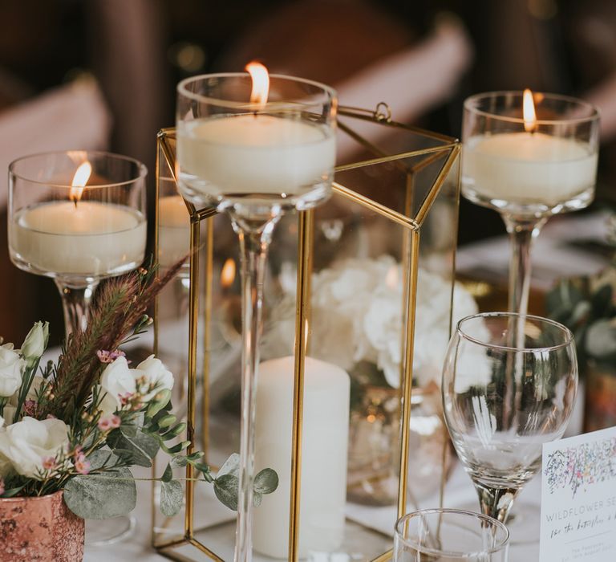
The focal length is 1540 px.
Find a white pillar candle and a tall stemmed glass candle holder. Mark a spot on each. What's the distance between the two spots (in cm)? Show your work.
White pillar candle: at (314, 456), depth ≈ 106.6 cm
Tall stemmed glass candle holder: at (253, 184), depth ≈ 86.1 cm
Gap across the image ≈ 17.9 cm
Depth gap = 106.6 − 86.1 = 20.5 cm
Straight-line distance = √(gap across the image² + depth gap²) = √(17.9² + 20.5²) = 27.2 cm
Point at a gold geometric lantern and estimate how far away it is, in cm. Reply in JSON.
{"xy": [316, 319], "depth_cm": 114.2}
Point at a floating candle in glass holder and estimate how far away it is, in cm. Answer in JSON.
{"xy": [76, 221], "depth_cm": 108.5}
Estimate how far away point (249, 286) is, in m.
0.90
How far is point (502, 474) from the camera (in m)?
0.99
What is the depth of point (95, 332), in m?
0.94
